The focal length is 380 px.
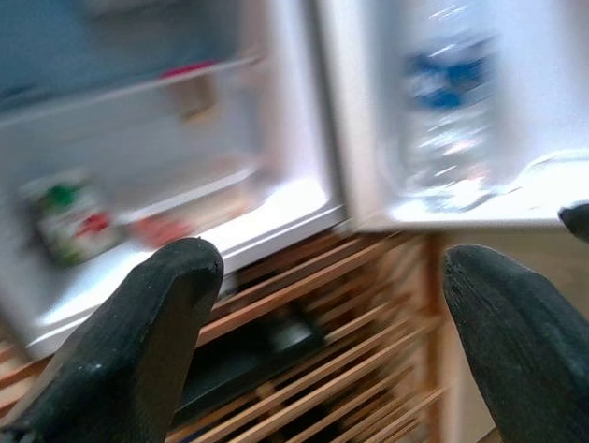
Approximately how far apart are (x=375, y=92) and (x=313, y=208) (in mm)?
193

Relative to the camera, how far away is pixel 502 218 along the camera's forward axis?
317mm

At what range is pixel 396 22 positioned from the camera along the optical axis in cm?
32.9

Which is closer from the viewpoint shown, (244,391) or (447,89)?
(447,89)

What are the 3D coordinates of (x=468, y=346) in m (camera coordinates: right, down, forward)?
(0.040, 0.029, 0.087)

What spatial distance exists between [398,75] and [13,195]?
1.538 feet

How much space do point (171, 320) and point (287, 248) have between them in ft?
1.483

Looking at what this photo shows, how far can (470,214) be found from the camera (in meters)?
0.336

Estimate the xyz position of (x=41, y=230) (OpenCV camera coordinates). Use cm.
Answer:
(-31.9, 1.2, 48.0)

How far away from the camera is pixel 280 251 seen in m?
0.519

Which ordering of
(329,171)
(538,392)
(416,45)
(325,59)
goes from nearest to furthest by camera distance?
(538,392) → (416,45) → (325,59) → (329,171)

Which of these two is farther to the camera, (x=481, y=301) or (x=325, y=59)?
(x=325, y=59)

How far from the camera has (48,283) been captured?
45.5cm

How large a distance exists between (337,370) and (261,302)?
24.6 cm

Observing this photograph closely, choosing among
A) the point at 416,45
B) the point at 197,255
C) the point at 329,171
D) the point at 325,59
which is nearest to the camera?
the point at 197,255

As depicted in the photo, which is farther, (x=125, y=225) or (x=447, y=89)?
(x=125, y=225)

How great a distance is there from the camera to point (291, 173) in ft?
1.846

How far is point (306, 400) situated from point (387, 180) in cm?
36.3

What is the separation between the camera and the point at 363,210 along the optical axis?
46.1 cm

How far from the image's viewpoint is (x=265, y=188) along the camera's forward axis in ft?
1.914

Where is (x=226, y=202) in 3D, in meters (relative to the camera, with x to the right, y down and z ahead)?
(-0.094, -0.026, 0.530)

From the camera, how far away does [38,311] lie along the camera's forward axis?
0.406 metres

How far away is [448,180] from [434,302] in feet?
1.164
